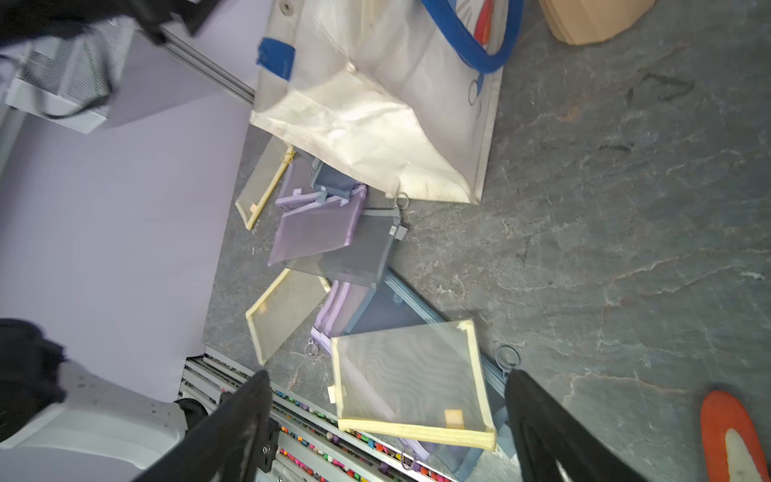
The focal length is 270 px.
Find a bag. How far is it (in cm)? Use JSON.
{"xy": [376, 92], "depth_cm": 20.4}
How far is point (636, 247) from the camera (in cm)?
25.9
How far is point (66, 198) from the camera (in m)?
0.539
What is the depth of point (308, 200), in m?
0.523
